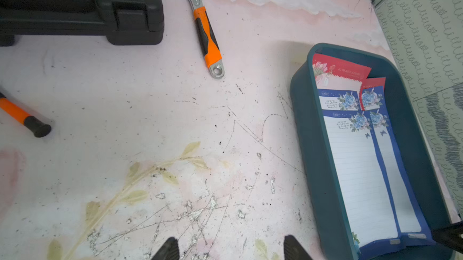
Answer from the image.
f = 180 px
To grasp the orange-and-black tool handle at (32, 121), the jaws have to slide left.
The separation between the fingertips and the black tool case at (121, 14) measures 0.248 m.
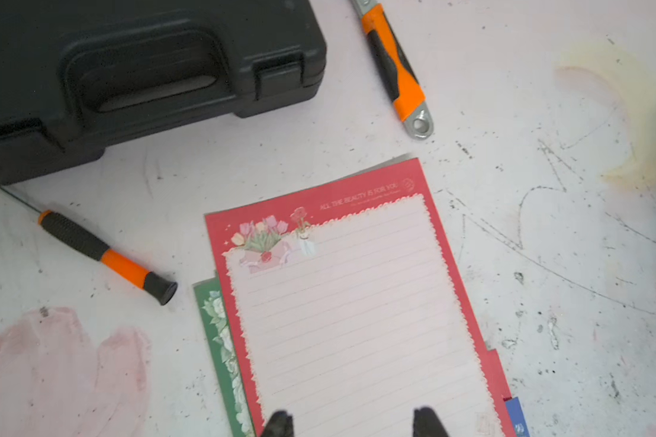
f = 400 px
The separation between the fingertips and the red-bordered stationery paper at (356, 334) measures 0.192 m.
